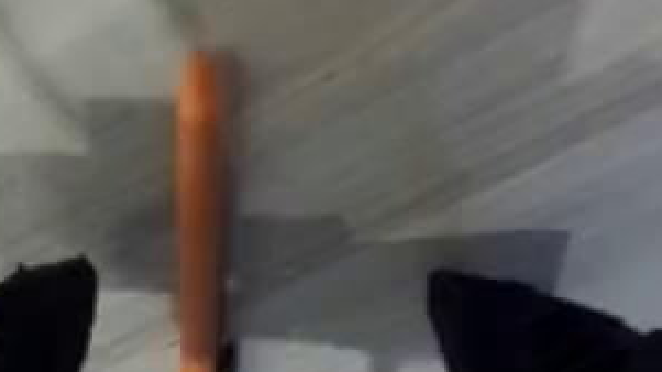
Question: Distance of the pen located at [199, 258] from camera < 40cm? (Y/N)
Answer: Y

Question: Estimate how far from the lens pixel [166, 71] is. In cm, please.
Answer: 18.2cm

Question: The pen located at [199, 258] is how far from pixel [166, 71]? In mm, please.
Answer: 46mm

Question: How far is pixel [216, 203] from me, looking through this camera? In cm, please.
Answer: 19.0cm

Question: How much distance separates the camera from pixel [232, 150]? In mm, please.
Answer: 190mm

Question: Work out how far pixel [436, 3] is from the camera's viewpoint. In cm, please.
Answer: 17.3cm

